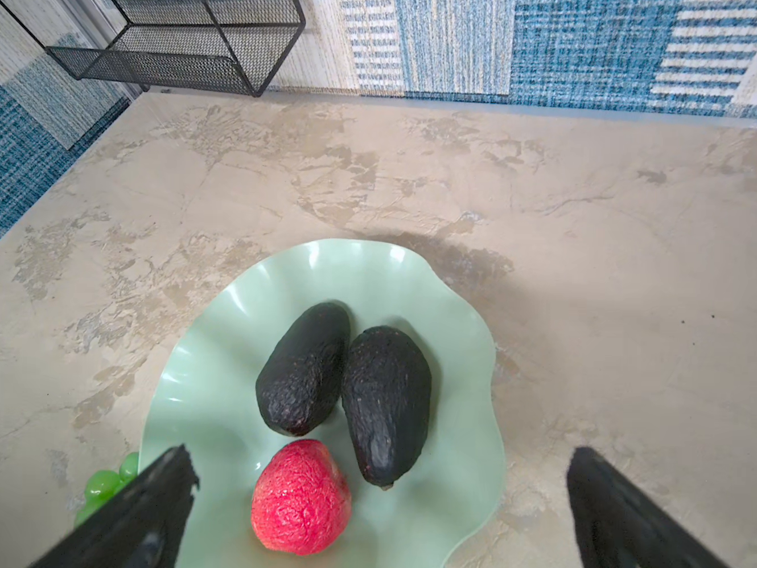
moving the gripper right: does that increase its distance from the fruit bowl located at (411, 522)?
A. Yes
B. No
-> B
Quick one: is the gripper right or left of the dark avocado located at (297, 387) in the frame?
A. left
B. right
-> B
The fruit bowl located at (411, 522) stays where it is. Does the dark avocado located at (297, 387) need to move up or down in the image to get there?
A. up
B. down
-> B
